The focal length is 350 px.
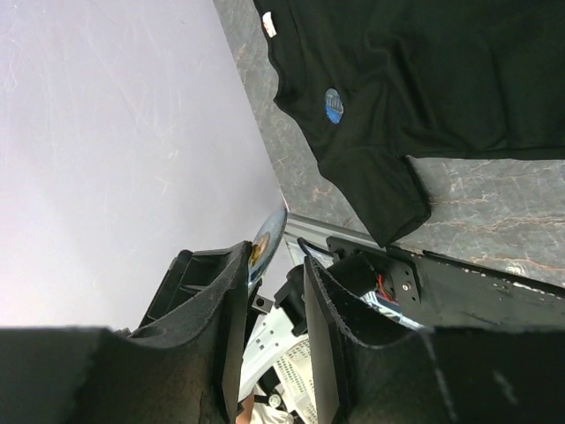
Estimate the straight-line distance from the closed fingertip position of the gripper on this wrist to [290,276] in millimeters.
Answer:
345

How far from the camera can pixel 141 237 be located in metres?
0.67

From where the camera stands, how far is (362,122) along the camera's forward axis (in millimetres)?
398

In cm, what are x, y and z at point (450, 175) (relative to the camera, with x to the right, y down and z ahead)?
(16.6, -3.7, 33.4)

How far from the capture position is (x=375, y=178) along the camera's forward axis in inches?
16.73

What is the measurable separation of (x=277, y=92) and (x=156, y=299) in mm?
391

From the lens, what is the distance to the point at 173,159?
675 mm

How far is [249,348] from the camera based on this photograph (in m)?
0.50

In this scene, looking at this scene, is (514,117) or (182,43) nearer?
(514,117)

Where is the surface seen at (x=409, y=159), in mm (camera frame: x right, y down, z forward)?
(139, -58, 372)

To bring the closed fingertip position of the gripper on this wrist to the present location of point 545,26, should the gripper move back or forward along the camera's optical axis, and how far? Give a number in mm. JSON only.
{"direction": "forward", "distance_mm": 69}

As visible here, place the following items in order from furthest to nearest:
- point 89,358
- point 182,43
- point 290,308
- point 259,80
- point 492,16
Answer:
point 182,43 → point 259,80 → point 290,308 → point 492,16 → point 89,358

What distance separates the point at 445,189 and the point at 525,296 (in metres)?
0.12

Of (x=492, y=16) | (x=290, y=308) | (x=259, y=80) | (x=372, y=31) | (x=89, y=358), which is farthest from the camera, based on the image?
(x=259, y=80)

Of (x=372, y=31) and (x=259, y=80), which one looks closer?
(x=372, y=31)

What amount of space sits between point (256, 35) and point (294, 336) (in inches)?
17.79

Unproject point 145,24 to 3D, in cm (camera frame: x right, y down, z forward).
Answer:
(-24.7, -34.4, 62.3)

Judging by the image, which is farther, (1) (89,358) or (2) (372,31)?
(2) (372,31)

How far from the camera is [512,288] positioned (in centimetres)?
32.7

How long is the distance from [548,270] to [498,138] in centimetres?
12.2

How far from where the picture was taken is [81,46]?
23.09 inches

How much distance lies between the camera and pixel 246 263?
0.441 ft

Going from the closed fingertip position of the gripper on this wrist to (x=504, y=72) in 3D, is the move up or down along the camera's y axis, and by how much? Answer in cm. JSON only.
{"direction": "up", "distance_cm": 12.3}

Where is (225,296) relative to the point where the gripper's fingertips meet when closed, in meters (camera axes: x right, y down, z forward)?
(-0.013, 0.003, -0.053)

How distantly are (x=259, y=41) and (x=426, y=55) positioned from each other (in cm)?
31.5

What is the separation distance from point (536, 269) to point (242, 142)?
563 millimetres

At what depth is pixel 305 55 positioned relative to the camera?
0.45 m
